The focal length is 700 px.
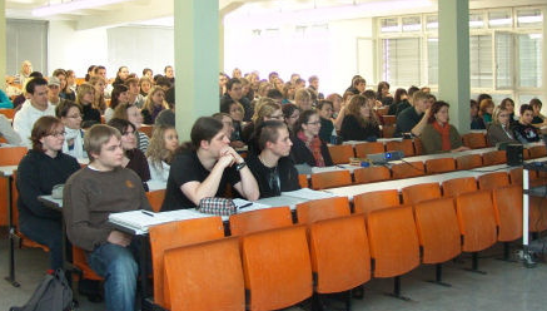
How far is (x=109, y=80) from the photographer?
17.8 metres

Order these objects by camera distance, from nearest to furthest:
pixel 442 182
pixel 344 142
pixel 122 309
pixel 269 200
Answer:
pixel 122 309, pixel 269 200, pixel 442 182, pixel 344 142

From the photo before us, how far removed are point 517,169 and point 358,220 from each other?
8.53 ft

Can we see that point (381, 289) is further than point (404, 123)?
No

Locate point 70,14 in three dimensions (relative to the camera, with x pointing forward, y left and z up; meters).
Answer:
(20.29, 5.82, 4.04)

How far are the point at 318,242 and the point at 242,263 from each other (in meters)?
0.54

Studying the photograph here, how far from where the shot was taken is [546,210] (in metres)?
5.94

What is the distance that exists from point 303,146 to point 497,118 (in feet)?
13.0

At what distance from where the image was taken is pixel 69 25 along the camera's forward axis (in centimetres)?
2107

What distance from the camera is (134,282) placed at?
3.62 metres

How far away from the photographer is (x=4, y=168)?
5.38 m

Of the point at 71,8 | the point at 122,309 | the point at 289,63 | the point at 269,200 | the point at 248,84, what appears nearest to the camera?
the point at 122,309

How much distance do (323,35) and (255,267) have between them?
57.3 ft

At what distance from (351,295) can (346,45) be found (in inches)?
621

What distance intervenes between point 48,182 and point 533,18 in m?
14.1

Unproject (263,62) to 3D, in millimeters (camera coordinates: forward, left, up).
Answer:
(22476, 319, 2987)

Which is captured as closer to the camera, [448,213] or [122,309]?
[122,309]

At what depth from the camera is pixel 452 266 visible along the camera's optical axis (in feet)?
18.3

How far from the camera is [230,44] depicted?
75.0 feet

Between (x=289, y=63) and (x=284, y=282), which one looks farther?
(x=289, y=63)

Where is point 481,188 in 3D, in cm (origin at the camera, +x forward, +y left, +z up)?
(566, -170, -27)

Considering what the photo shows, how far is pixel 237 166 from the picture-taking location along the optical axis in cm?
439

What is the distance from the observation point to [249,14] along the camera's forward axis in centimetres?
1942
